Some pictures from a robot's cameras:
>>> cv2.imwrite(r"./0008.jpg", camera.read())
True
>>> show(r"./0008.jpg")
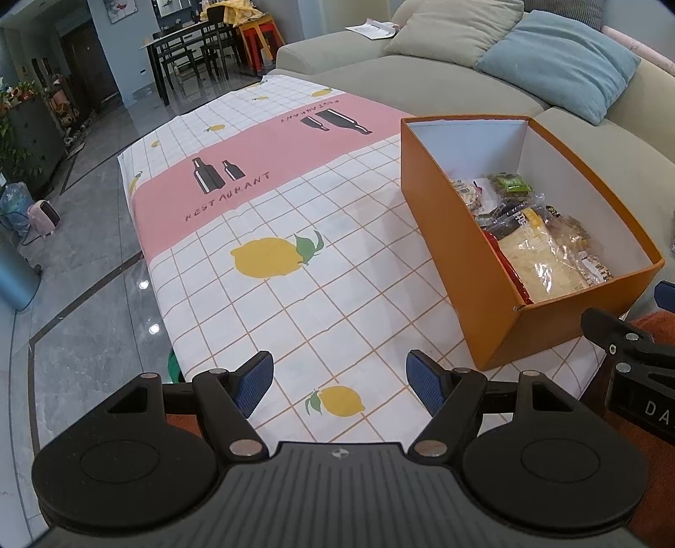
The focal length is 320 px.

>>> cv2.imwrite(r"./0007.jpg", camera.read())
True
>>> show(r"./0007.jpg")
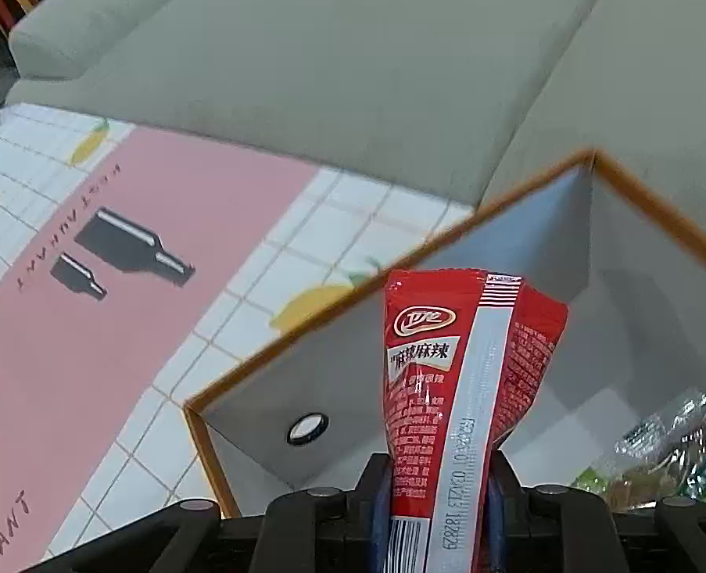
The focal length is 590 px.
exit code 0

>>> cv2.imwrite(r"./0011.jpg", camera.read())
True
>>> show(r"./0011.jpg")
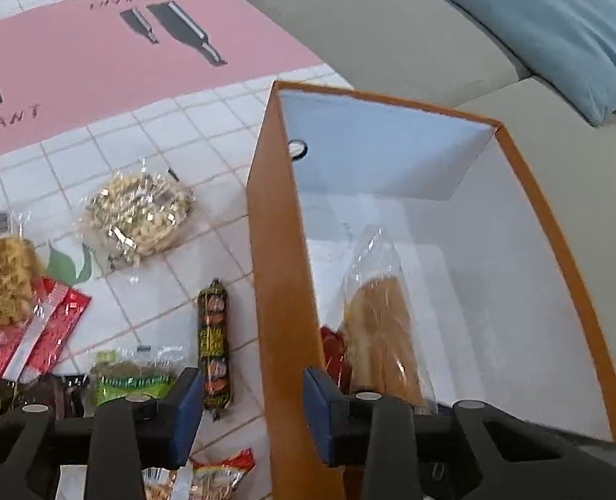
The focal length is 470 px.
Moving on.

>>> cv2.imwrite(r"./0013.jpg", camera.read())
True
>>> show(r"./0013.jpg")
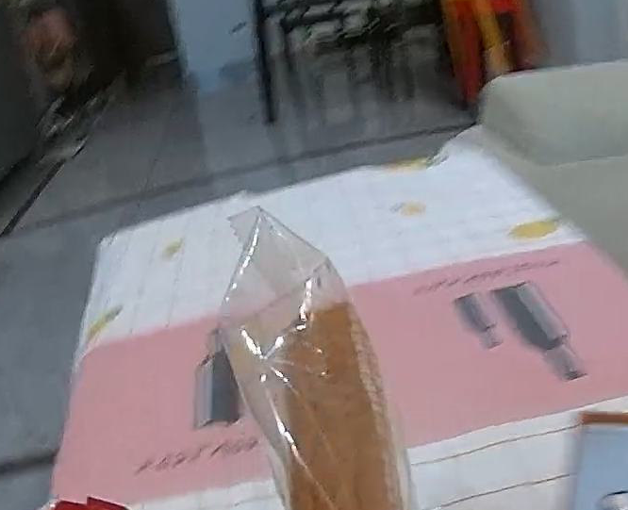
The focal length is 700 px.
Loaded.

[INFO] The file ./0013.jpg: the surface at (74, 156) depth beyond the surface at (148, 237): 2.599 meters.
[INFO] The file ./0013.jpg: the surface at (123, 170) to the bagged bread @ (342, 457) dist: 3.254 meters.
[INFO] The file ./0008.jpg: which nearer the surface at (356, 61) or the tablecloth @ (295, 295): The tablecloth @ (295, 295).
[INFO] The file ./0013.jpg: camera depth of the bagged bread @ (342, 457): 0.128 meters.
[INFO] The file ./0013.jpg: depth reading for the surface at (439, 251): 0.837 meters.
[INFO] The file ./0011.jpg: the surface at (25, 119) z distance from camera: 0.394 meters.
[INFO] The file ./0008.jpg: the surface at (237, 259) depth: 0.400 meters.
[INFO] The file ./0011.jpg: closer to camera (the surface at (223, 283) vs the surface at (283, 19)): The surface at (223, 283).
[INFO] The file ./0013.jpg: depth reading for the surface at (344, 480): 0.125 meters.
